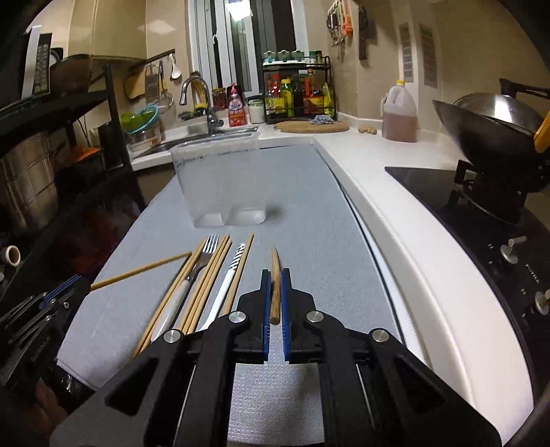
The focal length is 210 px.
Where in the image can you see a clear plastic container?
(223, 186)

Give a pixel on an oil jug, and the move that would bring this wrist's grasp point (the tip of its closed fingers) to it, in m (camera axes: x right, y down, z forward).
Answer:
[399,113], offset (0.462, -0.449, 0.477)

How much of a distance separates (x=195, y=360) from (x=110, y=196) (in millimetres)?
1064

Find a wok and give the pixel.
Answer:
(492,134)

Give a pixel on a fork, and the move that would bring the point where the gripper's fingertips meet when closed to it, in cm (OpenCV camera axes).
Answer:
[209,249], offset (-10.7, 0.4, 19.8)

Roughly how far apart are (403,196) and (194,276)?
356 millimetres

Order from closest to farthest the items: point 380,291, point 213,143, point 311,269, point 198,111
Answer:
point 380,291
point 311,269
point 213,143
point 198,111

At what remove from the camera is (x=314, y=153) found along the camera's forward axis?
0.672m

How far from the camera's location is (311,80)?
97.8 centimetres

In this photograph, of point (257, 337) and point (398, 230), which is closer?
point (257, 337)

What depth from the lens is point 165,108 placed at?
1116mm

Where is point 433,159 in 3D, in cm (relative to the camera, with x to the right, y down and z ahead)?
(47.7, -19.6, 48.1)

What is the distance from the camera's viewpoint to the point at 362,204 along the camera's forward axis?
1.074 ft

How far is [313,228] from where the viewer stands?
34.9 cm

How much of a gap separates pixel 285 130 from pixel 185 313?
81.0cm

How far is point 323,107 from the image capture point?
103.5 cm

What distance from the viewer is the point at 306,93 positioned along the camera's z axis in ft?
3.279

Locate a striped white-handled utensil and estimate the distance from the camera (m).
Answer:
[229, 280], 0.266 m

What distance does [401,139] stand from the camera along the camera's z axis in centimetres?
66.3

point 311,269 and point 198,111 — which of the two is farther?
point 198,111

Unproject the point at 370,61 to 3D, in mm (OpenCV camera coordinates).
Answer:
(410, -699, 630)

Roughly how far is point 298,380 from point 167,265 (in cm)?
25.4
